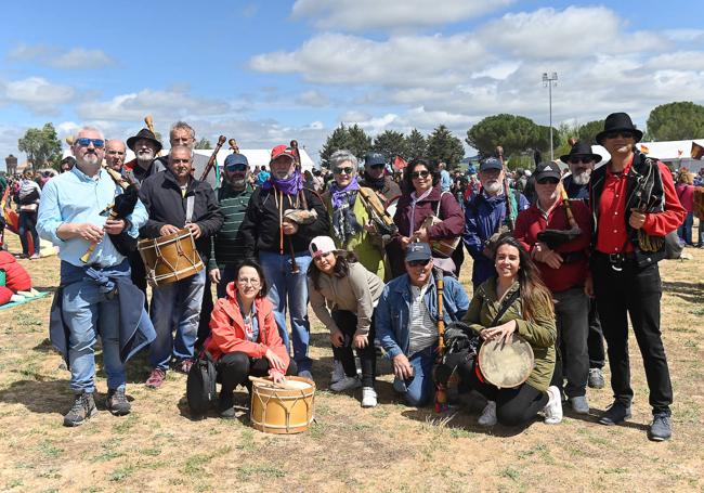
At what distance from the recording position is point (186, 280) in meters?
5.52

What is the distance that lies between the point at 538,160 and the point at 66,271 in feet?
17.4

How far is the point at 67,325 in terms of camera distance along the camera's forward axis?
4.55 m

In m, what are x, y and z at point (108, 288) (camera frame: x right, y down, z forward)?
(-1.83, 0.32, 4.57)

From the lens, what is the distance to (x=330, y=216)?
580 centimetres

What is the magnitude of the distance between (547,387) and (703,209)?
22.0ft

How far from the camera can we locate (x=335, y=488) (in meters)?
3.63

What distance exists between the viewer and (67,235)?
14.2ft

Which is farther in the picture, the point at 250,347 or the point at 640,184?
the point at 250,347

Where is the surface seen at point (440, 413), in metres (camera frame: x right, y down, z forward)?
(0.70, 1.32, 4.82)

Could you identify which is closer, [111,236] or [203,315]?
[111,236]

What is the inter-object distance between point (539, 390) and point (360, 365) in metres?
2.01

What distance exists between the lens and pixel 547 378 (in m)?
4.47

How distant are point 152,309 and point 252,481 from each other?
2383mm

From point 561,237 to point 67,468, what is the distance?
375 centimetres

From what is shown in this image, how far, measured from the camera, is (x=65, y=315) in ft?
14.9

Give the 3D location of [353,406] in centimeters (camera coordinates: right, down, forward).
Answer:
(1, 133, 504)

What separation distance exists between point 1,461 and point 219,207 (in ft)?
8.77

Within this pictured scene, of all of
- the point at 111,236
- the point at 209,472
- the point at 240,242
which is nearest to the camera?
the point at 209,472

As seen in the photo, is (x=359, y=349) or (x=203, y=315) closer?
(x=359, y=349)

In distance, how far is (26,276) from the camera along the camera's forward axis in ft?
31.7

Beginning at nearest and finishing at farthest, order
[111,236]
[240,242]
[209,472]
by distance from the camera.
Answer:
[209,472] → [111,236] → [240,242]

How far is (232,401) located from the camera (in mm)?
4789
